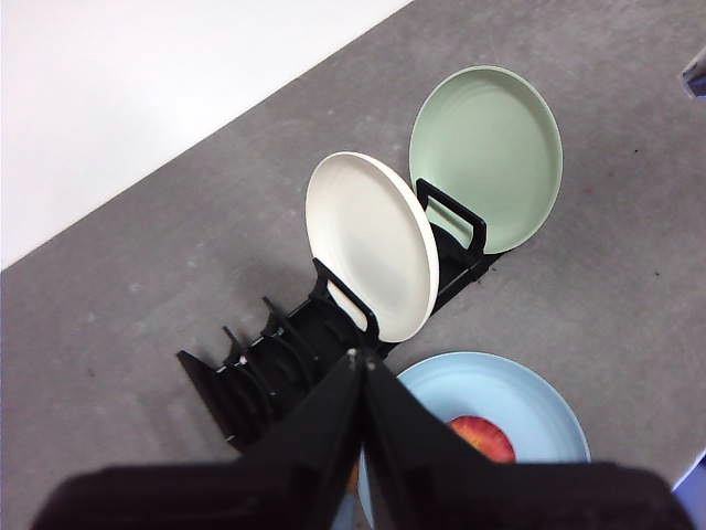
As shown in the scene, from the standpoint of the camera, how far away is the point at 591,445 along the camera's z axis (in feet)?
1.490

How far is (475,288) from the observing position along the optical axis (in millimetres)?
577

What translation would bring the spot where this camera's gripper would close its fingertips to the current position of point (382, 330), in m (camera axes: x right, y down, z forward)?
(0.022, 0.042, 0.400)

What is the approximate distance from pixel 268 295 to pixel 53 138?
38.6 centimetres

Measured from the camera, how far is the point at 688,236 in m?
0.557

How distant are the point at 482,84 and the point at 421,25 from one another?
1.461ft

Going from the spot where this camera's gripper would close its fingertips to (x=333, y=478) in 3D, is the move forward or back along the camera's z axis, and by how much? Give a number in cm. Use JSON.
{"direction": "back", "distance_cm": 4.6}

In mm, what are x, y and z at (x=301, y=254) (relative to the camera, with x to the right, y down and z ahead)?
(-79, -15, 661)

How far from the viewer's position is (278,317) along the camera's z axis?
57.2 centimetres

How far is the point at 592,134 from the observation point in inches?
26.61

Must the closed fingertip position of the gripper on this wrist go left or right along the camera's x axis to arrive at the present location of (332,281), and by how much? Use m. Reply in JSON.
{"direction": "left", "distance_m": 0.031}

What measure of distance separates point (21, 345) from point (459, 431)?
0.585 metres

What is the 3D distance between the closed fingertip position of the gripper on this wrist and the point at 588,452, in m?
0.389

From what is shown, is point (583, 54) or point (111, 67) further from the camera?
point (583, 54)

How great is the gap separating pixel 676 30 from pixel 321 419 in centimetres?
91.7

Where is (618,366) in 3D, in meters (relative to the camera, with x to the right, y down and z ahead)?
(0.251, 0.098, 0.491)

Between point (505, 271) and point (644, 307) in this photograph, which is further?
point (505, 271)

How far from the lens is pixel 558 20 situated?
33.07 inches

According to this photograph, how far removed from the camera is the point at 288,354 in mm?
557

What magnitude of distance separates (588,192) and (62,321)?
2.301ft

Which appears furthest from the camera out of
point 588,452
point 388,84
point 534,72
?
point 388,84

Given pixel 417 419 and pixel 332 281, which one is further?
pixel 332 281

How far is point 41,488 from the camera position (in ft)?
1.766

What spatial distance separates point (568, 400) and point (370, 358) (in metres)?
0.421

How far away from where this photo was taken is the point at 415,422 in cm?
9.1

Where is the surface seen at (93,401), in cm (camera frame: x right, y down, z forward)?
(-31.4, 15.9, 59.0)

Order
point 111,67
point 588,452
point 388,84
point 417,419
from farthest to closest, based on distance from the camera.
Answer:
point 388,84 > point 111,67 > point 588,452 > point 417,419
